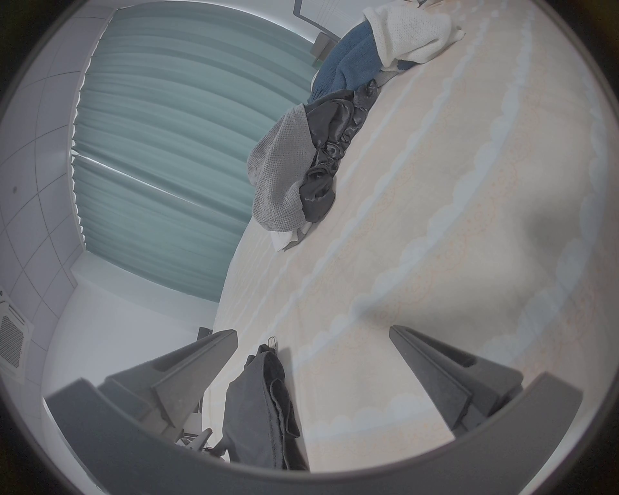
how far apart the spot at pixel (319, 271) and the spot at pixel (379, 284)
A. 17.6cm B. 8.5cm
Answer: B. 8.5cm
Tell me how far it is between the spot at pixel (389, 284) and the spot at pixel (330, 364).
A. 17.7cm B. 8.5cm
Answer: B. 8.5cm
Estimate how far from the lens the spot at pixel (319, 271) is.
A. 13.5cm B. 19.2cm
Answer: B. 19.2cm
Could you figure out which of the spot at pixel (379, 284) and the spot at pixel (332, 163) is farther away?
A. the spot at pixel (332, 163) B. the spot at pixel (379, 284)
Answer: A. the spot at pixel (332, 163)
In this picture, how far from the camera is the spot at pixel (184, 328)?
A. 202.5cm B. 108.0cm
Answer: A. 202.5cm
